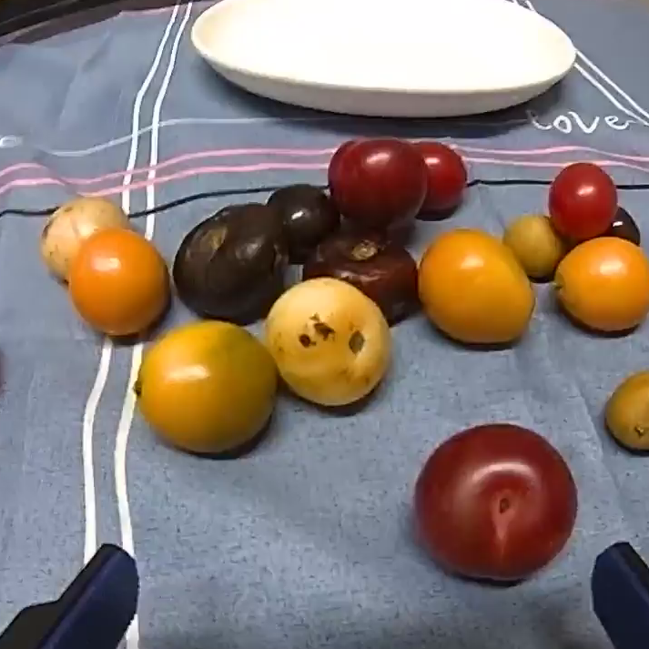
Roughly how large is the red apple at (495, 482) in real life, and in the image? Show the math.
Real span: about 3.8 cm
Edges: (495, 424), (495, 580)
Span in the image = 580 - 424 = 156 px
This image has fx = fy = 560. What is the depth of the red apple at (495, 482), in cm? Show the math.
Depth = focal length * real span / span in the image = 560 * 3.8 / 156 = 13.6 cm
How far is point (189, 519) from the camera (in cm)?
15.3
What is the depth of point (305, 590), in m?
0.14
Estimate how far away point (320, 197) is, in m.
0.21
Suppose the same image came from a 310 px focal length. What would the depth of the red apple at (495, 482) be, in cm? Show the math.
Depth = focal length * real span / span in the image = 310 * 3.8 / 156 = 7.6 cm
